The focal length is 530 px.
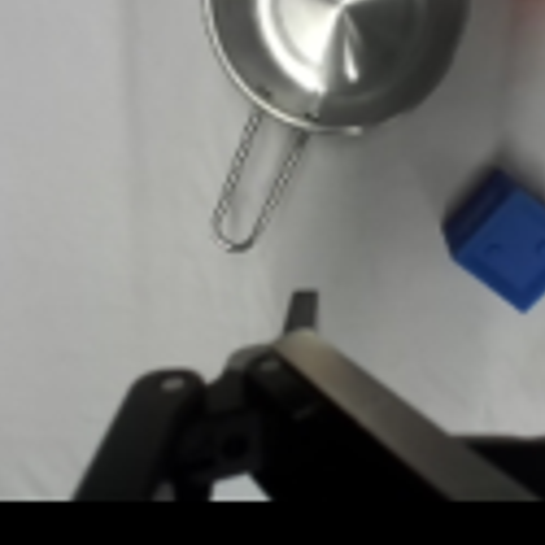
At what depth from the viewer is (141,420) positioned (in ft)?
0.32

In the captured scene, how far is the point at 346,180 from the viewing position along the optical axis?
0.33m

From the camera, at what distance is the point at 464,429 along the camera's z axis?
1.263ft

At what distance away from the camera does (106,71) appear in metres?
0.33

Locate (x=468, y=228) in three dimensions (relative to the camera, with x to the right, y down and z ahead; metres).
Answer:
(0.112, -0.025, 0.289)

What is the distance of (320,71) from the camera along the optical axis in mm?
303

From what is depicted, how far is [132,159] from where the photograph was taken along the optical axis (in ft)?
1.16

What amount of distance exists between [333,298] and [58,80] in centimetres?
22.2

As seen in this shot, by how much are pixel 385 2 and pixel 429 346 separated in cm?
22.7

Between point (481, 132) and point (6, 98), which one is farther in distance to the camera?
point (6, 98)

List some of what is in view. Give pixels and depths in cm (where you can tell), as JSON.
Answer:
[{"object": "bowl", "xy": [337, 32], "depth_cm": 29.3}, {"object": "wire handle", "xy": [255, 185]}, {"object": "blue cube", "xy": [516, 241], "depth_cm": 27.5}]

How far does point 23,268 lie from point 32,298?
23 mm

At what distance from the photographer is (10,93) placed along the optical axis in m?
0.35

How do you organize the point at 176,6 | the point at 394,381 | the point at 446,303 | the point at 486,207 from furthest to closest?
1. the point at 394,381
2. the point at 446,303
3. the point at 176,6
4. the point at 486,207

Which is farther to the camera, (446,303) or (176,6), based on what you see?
(446,303)

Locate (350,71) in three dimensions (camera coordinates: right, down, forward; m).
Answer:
(0.046, -0.118, 0.300)

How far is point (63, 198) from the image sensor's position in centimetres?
37.2

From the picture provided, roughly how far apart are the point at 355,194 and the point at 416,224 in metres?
0.04
